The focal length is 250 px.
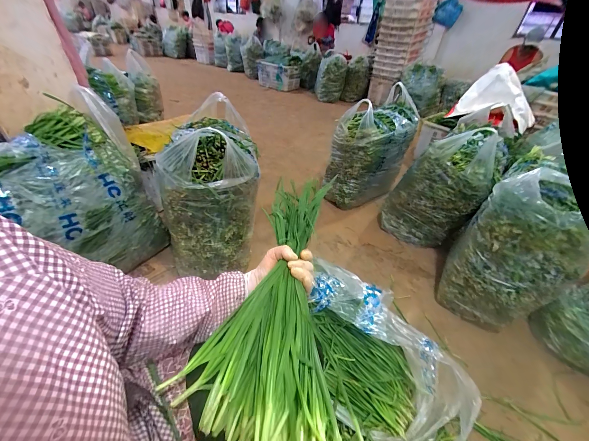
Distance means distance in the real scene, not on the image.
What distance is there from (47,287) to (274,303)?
269 mm

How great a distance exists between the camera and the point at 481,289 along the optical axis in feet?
3.064

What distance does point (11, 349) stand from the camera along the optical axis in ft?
0.522

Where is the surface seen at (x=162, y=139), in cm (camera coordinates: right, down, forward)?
(-71.9, -43.9, 135.9)

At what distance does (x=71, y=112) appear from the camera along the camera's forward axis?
832 mm

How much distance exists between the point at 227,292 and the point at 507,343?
1.211 m

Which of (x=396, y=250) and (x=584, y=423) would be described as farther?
(x=396, y=250)

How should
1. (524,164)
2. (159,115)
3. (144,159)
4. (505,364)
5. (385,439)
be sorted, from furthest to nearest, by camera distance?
(159,115)
(144,159)
(524,164)
(505,364)
(385,439)

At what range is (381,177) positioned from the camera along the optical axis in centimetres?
164.3

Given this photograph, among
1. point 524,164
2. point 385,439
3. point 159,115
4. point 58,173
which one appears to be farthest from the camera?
point 159,115

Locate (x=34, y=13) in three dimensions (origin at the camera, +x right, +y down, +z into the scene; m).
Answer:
(-0.787, -0.627, 0.759)

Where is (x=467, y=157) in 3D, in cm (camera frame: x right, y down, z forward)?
(78.6, -28.9, 113.7)

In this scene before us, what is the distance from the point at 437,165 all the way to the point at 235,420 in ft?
4.022

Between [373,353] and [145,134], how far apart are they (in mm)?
1476

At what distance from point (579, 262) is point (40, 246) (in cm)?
123.8

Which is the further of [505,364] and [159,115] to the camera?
[159,115]

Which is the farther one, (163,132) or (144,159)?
(163,132)

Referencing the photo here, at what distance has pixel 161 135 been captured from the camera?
53.88 inches

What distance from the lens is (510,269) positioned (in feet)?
2.839

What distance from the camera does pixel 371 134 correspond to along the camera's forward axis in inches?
52.76

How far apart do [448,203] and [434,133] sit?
1.356 meters

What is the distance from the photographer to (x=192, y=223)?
2.974ft

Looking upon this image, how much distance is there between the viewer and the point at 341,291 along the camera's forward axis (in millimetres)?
841
